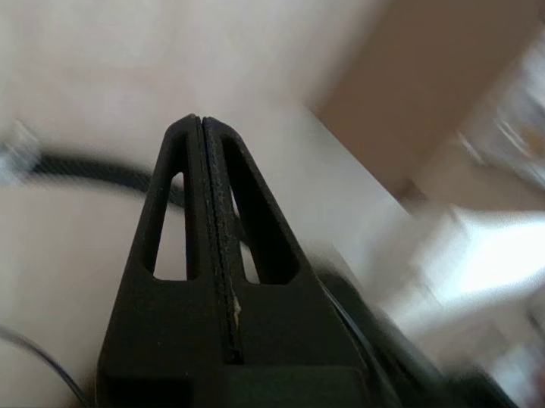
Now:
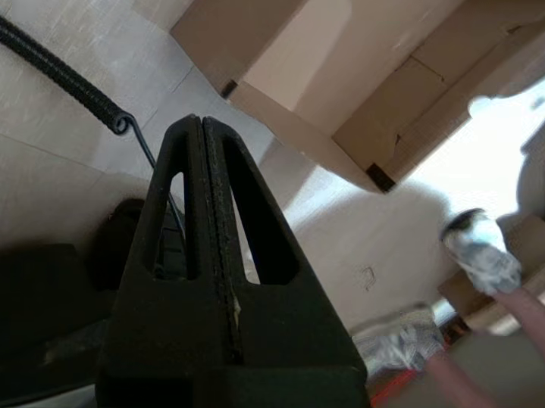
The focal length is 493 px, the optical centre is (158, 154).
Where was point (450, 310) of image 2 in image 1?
out of view
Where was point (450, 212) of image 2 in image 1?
out of view
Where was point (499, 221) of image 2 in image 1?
out of view
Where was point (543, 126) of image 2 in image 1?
out of view
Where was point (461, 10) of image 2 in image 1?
out of view
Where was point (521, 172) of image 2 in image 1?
out of view
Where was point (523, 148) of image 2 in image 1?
out of view
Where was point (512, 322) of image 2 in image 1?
out of view
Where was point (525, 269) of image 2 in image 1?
out of view
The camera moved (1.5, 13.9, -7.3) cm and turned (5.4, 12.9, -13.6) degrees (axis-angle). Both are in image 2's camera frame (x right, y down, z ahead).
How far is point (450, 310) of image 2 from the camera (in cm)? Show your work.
In image 1: out of view, so can't triangulate
Estimated depth ≈ 117.8 cm
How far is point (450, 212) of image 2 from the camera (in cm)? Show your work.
In image 1: out of view, so can't triangulate
Estimated depth ≈ 93.6 cm
